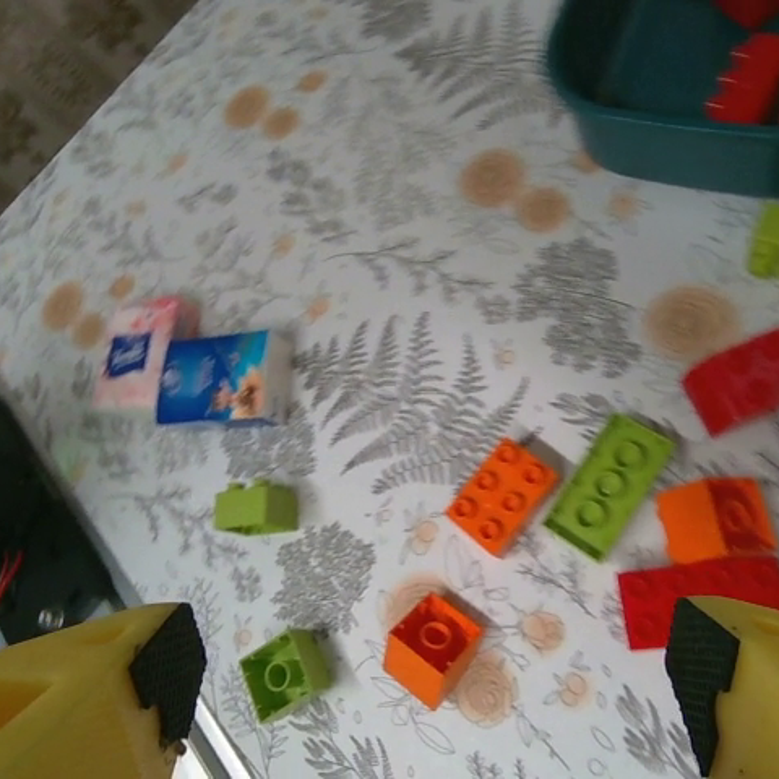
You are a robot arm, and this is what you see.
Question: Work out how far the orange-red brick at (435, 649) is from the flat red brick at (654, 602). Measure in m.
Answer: 0.09 m

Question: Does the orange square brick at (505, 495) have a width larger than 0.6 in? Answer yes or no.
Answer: Yes

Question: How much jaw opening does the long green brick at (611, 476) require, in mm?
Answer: 31 mm

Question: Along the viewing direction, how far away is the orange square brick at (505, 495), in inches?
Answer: 11 in

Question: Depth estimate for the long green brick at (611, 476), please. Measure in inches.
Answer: 11 in

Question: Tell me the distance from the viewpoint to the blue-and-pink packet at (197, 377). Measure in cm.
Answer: 37 cm

